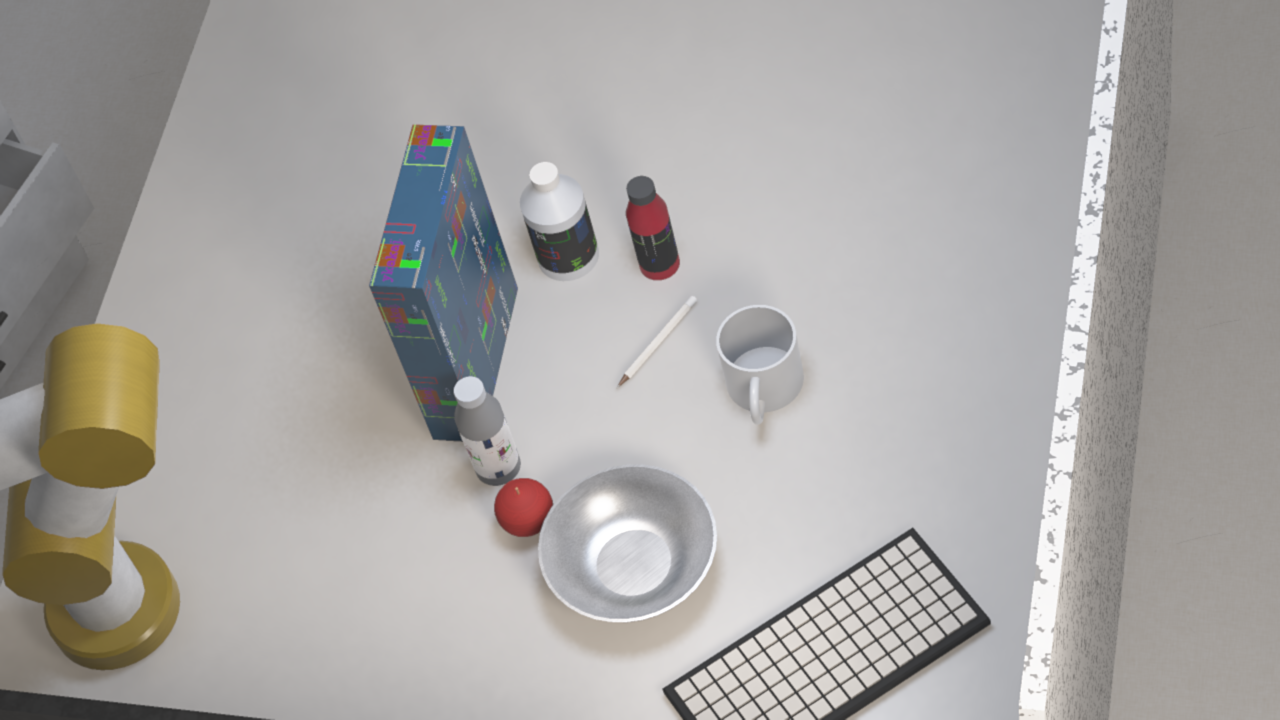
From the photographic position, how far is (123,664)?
266.5 cm

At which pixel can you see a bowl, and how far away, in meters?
(627, 543), 2.659 meters

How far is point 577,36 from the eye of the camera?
10.025ft

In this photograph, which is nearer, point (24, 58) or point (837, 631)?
point (837, 631)

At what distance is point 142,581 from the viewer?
268.7cm

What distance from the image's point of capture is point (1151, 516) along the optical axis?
3.299 metres

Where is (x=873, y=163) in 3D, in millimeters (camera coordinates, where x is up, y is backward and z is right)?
(218, -2885, 259)

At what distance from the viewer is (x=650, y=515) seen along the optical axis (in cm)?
266.9

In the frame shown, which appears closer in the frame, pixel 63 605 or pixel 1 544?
pixel 63 605

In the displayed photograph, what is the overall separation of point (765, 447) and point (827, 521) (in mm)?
112

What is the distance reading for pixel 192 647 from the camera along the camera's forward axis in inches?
105.32

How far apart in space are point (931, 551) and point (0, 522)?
4.992 feet

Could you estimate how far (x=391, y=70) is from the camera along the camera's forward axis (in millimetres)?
3071

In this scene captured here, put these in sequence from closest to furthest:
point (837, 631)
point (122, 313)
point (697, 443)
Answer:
point (837, 631), point (697, 443), point (122, 313)

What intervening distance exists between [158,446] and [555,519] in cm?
47.4

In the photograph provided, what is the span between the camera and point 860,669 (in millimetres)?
2526

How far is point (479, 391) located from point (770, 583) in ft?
1.147

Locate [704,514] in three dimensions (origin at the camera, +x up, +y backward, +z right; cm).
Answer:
(-15.6, -262.6, 6.5)
